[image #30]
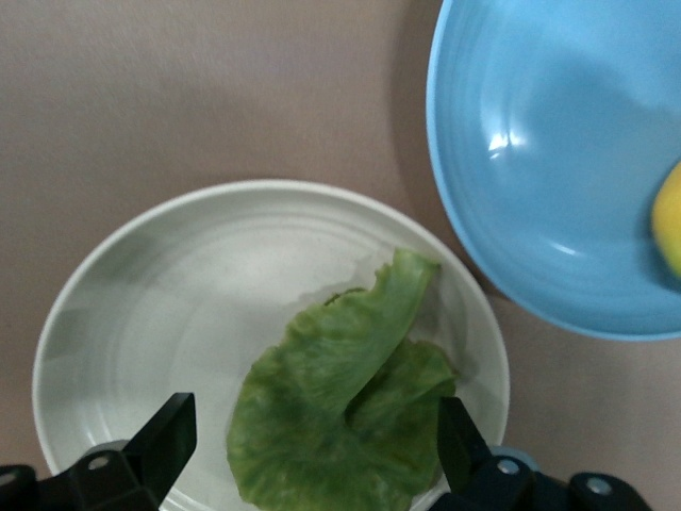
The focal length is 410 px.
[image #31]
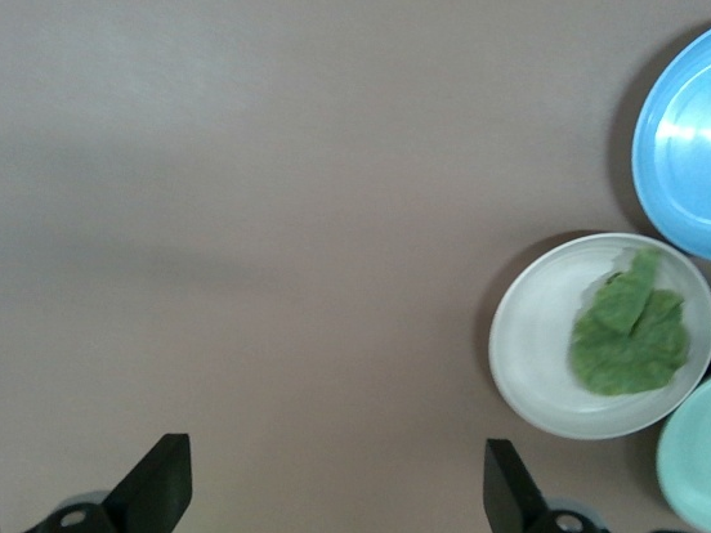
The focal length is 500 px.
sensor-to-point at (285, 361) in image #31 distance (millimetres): 492
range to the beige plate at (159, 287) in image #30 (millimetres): 174
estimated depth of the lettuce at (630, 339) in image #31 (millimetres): 439
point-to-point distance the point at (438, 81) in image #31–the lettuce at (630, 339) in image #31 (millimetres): 284
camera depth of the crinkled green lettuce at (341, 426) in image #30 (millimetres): 183
